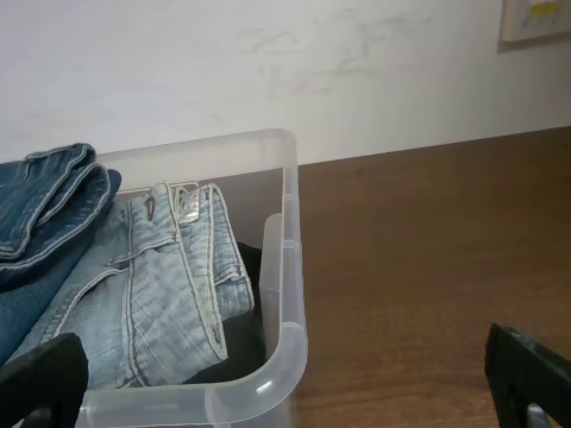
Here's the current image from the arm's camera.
the container @ (244,161) along-axis offset from the gripper tips	28.7 centimetres.
the container @ (244,161) left/right from fingers	2.6 centimetres left.
